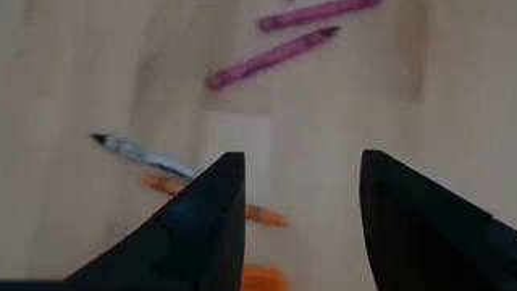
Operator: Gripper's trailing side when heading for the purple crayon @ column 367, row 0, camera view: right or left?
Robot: Left.
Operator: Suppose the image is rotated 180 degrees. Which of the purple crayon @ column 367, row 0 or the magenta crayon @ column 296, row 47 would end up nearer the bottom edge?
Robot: The purple crayon.
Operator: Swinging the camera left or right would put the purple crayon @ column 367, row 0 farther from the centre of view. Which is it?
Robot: Left.
